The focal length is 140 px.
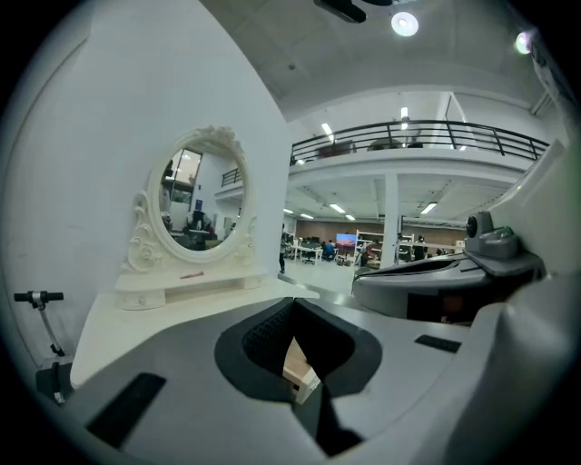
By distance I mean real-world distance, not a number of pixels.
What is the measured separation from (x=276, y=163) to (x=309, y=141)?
3.020 metres

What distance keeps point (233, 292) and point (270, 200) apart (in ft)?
2.159

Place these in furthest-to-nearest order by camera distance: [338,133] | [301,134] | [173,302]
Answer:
[301,134], [338,133], [173,302]

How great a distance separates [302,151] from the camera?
3474 millimetres

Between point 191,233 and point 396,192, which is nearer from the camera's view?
point 191,233

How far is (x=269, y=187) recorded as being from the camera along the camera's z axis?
0.959 meters

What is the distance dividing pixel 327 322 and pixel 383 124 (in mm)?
3700

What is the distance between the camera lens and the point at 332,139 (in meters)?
2.943

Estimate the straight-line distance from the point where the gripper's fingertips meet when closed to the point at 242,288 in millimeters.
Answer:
696

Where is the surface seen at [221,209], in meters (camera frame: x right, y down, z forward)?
(-0.404, -0.123, 0.724)

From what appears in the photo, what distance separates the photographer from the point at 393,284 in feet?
0.256

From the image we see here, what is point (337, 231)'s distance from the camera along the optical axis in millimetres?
5231

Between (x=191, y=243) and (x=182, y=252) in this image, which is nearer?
(x=182, y=252)

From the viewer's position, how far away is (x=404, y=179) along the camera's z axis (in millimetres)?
2201

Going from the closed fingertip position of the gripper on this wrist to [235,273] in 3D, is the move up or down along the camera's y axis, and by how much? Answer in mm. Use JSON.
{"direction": "down", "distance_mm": 168}

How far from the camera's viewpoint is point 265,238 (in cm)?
96.8

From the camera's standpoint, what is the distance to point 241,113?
0.650m

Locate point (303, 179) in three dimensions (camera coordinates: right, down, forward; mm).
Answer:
(279, -1264, 3226)

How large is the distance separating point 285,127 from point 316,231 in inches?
181.02

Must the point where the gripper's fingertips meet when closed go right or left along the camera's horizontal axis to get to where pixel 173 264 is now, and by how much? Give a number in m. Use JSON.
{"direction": "left", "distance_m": 0.529}

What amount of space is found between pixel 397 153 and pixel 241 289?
3.009m

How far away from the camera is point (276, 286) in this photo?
31.43 inches

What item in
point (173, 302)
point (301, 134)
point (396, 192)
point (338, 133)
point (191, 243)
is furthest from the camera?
point (301, 134)

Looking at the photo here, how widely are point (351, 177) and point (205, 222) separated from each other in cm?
285.1

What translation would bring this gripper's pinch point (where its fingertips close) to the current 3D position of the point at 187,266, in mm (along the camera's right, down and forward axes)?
(-494, 112, 427)

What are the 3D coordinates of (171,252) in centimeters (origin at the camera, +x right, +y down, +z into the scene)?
(-52.0, 9.4, 47.4)

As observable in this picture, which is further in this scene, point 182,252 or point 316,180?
point 316,180
